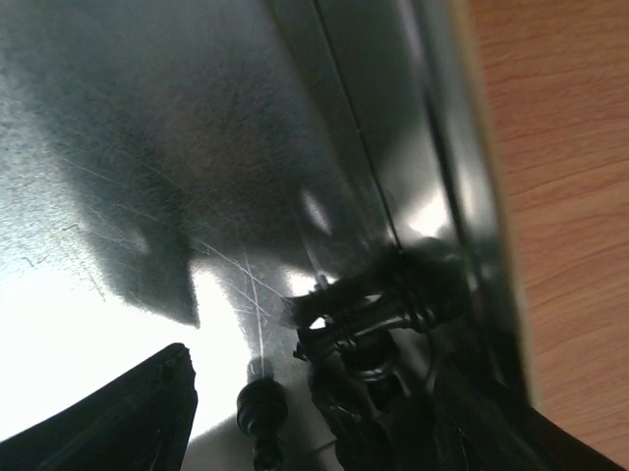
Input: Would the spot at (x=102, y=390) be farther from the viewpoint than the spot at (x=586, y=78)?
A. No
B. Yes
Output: A
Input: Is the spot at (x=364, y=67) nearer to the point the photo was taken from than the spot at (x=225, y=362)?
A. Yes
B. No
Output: A
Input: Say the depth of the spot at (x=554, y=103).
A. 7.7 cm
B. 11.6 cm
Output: B
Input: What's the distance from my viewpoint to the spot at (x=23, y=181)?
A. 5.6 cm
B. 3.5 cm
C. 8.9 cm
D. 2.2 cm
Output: C
